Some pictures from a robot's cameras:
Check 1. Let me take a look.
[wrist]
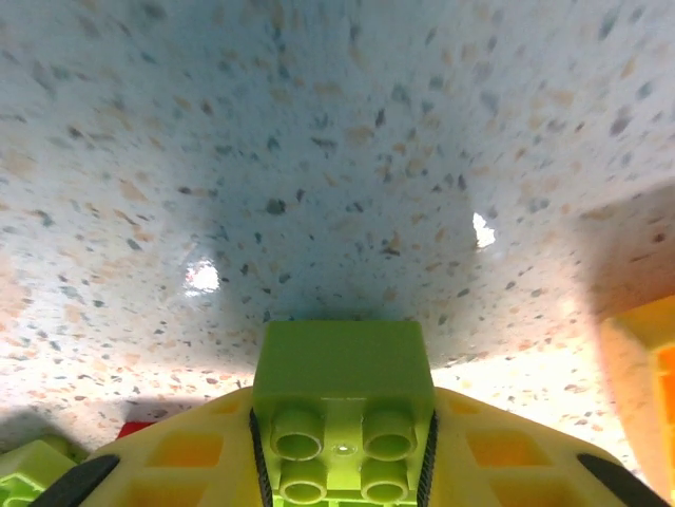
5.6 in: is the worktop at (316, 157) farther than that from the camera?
no
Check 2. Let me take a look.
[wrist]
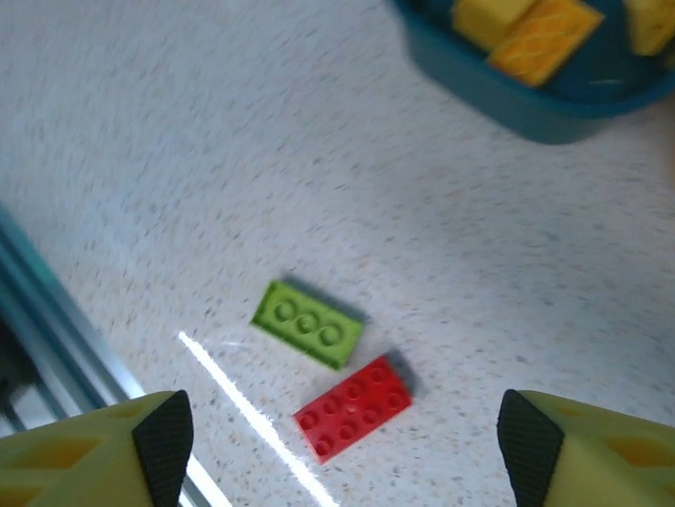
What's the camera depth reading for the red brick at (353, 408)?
9.1 in
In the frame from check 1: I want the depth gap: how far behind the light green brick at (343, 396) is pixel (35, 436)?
1.7 in
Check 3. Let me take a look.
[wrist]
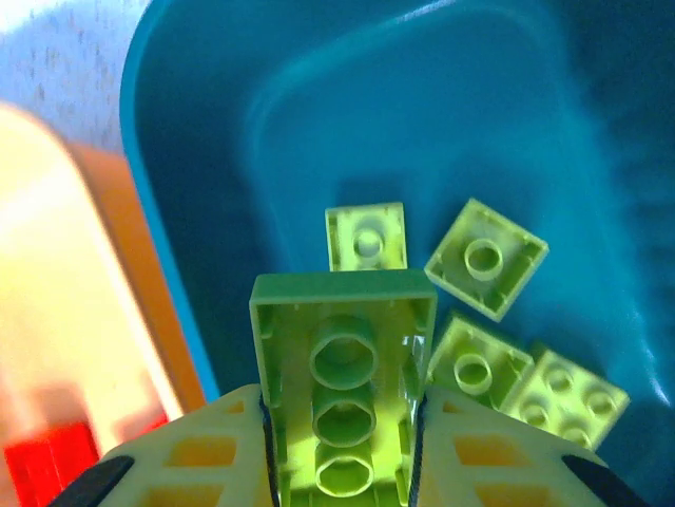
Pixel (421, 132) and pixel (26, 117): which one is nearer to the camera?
pixel (26, 117)
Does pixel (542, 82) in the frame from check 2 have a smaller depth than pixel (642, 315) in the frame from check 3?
no
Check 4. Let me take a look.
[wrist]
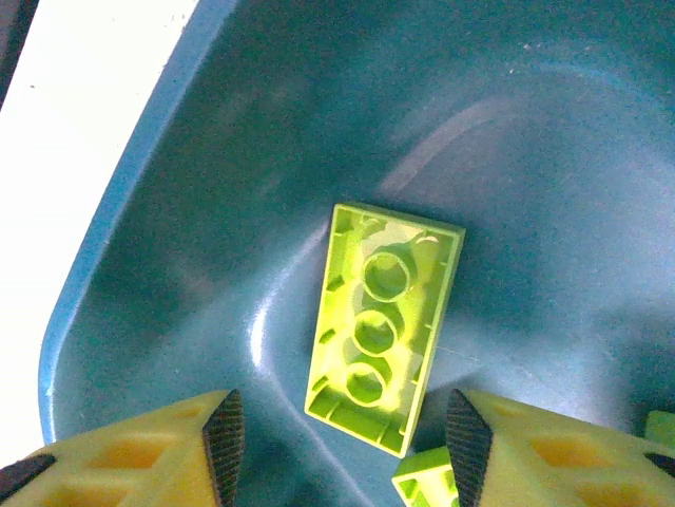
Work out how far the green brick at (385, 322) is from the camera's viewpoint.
4.5 in
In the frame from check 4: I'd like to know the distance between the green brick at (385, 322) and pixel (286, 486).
2.6 in
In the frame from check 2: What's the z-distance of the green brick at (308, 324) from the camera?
10.0 in
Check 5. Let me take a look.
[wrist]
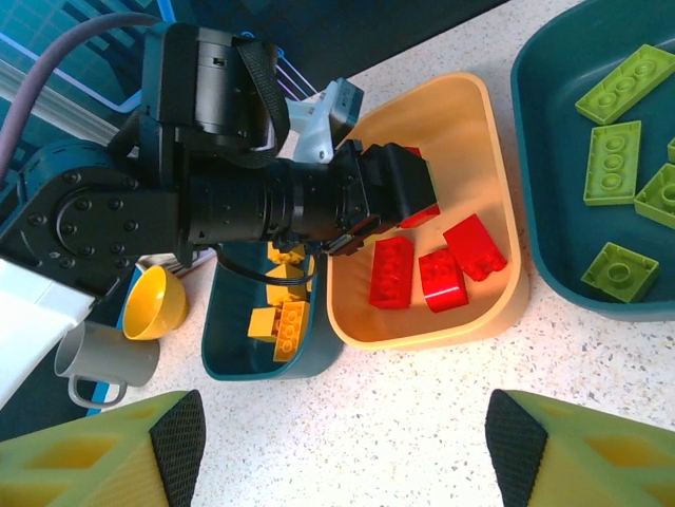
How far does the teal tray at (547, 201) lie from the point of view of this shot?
12.0 in
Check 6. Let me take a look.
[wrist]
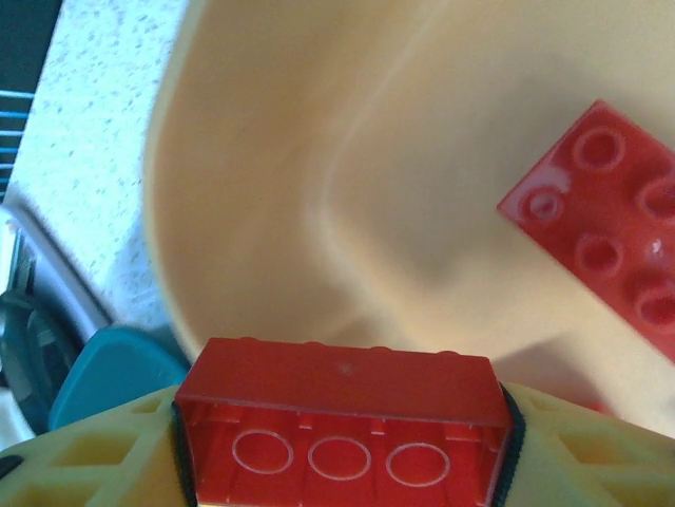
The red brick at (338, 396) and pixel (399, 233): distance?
2.9 in
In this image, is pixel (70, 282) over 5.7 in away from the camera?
yes
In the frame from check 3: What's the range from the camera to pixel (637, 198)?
5.8 in
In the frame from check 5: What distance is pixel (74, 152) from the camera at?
8.3 in
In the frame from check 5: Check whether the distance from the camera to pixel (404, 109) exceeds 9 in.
yes
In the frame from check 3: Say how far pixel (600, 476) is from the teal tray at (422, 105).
5.8 in
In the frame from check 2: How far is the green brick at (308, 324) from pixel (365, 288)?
1.6 in
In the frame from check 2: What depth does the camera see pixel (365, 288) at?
10.2 in
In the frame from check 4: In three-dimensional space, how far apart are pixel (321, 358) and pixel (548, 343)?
2.4 in
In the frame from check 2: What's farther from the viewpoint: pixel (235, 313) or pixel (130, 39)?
pixel (130, 39)
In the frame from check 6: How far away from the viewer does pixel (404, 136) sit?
5.1 in
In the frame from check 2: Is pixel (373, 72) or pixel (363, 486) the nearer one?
pixel (363, 486)
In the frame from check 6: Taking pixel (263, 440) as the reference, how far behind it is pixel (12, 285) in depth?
10.2 in
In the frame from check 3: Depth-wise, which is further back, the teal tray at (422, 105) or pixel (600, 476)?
the teal tray at (422, 105)
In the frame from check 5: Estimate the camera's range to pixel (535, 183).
11.5 in
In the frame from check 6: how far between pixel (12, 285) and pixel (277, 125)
13.2 in
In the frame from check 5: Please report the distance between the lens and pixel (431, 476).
12.4 in
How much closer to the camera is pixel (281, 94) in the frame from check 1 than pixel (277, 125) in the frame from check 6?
2.1 in
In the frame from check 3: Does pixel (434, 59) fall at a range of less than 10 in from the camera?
yes
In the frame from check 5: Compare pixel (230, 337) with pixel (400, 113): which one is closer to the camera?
pixel (400, 113)
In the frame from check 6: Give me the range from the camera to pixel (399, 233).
5.5 in
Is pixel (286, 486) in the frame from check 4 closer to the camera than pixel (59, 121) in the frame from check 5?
yes
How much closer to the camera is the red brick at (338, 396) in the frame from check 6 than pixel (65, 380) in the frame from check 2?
8.4 in
